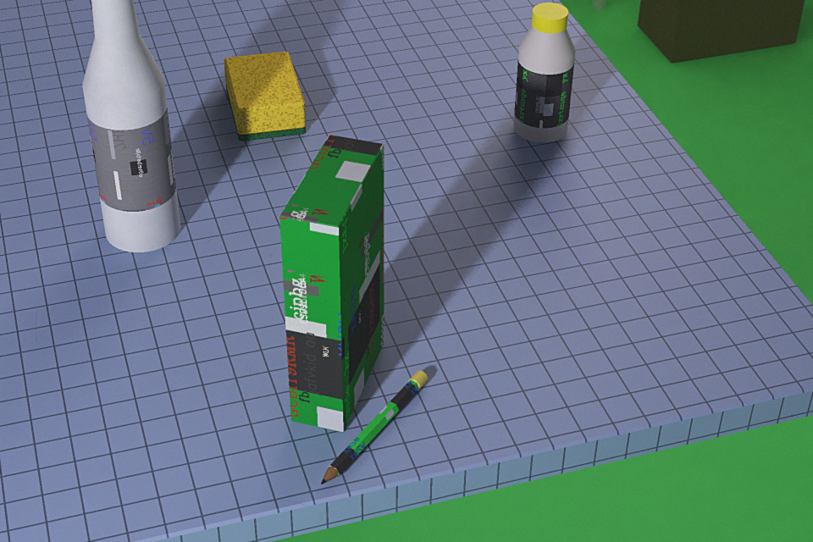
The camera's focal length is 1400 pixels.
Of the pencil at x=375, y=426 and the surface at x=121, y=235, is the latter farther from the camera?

Yes

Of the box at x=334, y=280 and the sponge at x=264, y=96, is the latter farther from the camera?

Yes

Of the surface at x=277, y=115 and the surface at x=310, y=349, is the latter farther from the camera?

No

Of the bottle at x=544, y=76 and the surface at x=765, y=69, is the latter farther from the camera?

Yes

